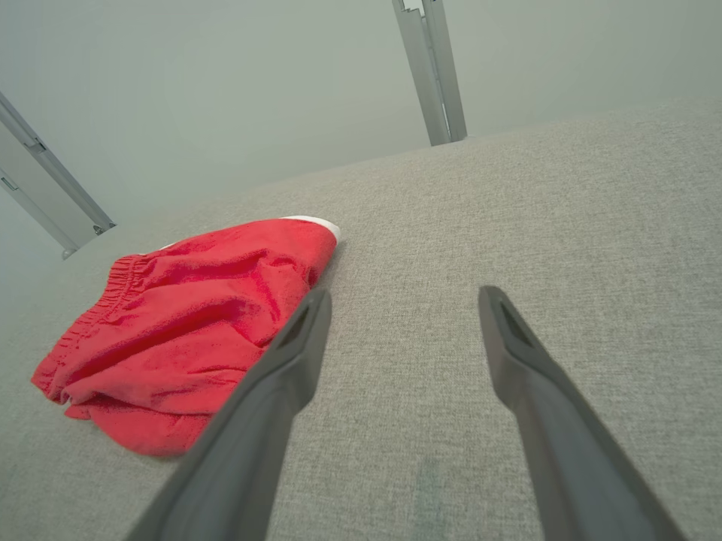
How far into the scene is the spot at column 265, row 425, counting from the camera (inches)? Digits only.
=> 2.8
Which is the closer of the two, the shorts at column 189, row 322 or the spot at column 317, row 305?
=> spot at column 317, row 305
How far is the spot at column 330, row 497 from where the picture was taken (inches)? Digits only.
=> 6.2
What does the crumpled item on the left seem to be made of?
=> It seems to be made of soft fabric.
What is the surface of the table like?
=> Speckled grey, like woven cloth
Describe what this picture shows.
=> A crumpled red garment with a gathered edge and a bit of white trim lies on a grey surface in front of two grey gripper fingers, with pale panels and metal posts behind.
